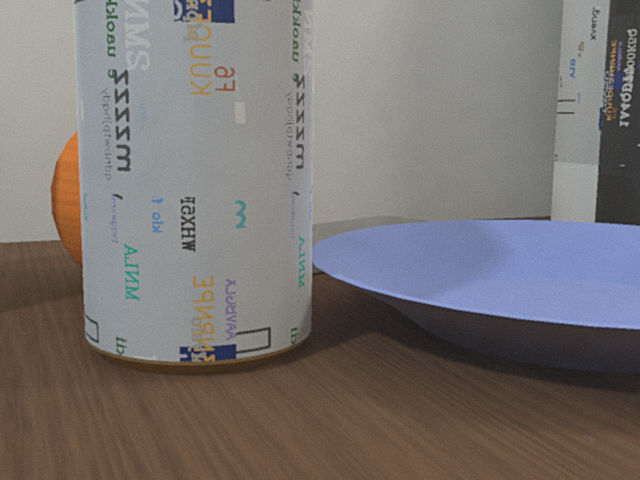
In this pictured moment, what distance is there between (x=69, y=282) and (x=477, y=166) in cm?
28.8

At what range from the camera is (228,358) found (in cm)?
20.7

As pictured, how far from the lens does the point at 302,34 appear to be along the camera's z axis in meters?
0.21

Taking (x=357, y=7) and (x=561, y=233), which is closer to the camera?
(x=561, y=233)

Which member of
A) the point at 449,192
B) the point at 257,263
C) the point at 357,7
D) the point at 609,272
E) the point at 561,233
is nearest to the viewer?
the point at 257,263

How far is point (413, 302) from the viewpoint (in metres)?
0.20

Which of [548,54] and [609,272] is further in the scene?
[548,54]

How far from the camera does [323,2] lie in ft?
1.50

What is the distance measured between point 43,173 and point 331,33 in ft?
0.59

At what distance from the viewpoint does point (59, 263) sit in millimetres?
357

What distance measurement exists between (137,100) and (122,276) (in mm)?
45

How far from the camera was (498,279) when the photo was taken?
1.033ft

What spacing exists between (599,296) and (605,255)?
46mm

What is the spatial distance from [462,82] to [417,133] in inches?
1.75

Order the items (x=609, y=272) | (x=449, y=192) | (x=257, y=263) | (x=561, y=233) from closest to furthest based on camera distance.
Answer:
(x=257, y=263)
(x=609, y=272)
(x=561, y=233)
(x=449, y=192)

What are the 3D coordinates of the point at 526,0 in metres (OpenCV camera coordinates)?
(0.132, -0.153, 0.509)

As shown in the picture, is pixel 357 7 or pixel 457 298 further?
pixel 357 7

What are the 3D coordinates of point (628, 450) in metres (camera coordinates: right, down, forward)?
(0.064, 0.044, 0.166)

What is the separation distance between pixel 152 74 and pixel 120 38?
0.48 inches

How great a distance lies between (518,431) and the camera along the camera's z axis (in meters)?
0.17

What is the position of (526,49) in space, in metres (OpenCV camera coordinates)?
(0.134, -0.123, 0.515)

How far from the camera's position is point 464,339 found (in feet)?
0.75

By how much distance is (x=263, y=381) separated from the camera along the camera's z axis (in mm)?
206
